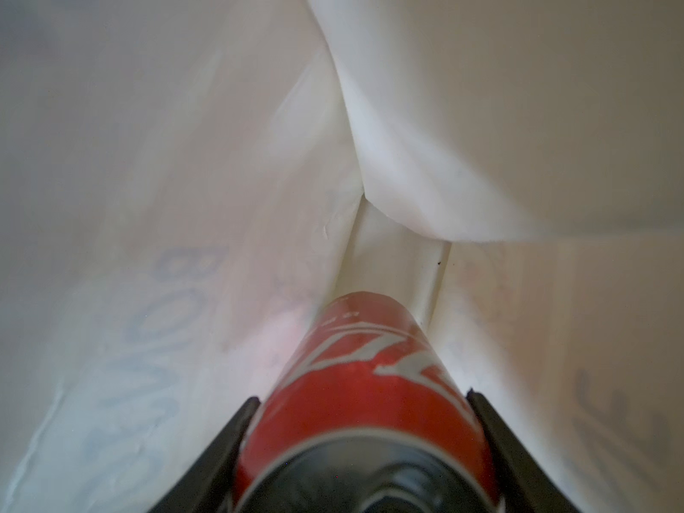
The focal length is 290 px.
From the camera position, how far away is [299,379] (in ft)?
0.24

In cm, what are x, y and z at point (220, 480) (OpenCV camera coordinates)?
(-2.7, 4.8, 6.9)

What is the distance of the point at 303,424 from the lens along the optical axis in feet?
0.20

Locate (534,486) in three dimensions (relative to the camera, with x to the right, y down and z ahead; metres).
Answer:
(0.040, 0.045, 0.058)

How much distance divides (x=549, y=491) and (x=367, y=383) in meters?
0.04

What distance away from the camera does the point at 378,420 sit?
0.06 meters

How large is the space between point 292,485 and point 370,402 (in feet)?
0.07

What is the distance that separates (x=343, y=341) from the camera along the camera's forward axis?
8.1 cm

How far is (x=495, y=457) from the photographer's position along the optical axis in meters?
0.07

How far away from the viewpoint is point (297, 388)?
0.07 m

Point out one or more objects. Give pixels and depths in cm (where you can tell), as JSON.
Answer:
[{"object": "tote", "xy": [119, 222]}, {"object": "red soda can", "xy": [368, 351], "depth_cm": 7.4}]

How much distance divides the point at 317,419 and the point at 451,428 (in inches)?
1.11

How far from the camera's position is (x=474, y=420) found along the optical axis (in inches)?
2.85

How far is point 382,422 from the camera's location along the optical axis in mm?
57
